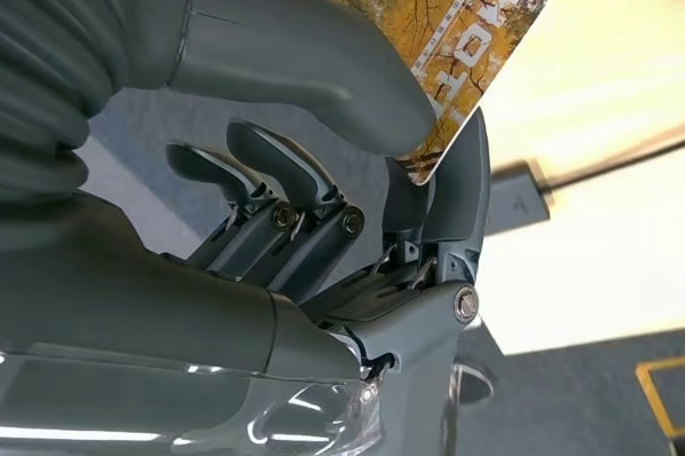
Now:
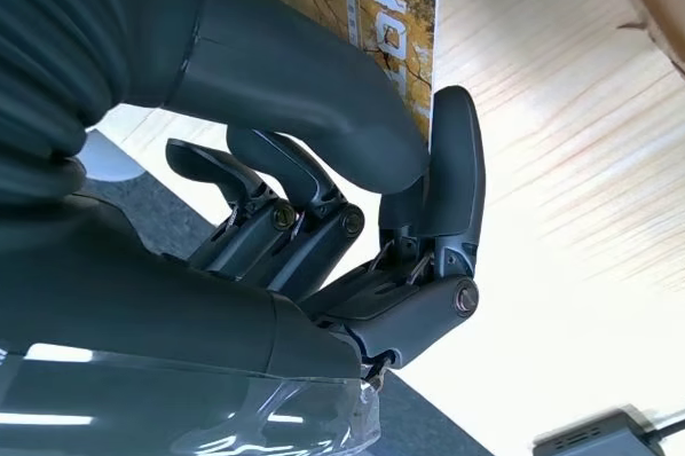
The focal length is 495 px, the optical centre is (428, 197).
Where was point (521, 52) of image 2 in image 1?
out of view
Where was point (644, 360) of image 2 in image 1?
[557, 110]
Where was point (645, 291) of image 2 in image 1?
[575, 32]
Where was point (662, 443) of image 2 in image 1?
[551, 205]
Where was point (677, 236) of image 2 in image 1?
out of view
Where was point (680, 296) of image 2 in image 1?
[602, 43]
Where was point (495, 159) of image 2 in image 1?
out of view
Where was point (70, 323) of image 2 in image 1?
on the gripper
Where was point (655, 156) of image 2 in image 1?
out of view
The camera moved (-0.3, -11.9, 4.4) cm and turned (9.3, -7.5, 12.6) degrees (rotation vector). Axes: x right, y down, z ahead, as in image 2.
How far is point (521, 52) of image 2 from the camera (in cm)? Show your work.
Match in image 1: out of view, so can't triangulate
Estimated depth ≈ 18.9 cm
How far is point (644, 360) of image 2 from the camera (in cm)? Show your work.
Match in image 1: (557, 110)
Lens distortion: small
With the camera's turn undone = (557, 110) rotated by (-9.3, 7.5, -12.6) degrees = (611, 155)
Parallax in y = 155 - 360 = -205 px
Pixels from centre = 155 - 197 = -42 px
Depth = (focal length · move down - pixels from centre · move ahead) / parallax = (495 · (-11.9) - (-42) · 4.4) / (-205) = (-5890.5 - (-184.8)) / (-205) = -5705.7 / (-205) = 27.8 cm
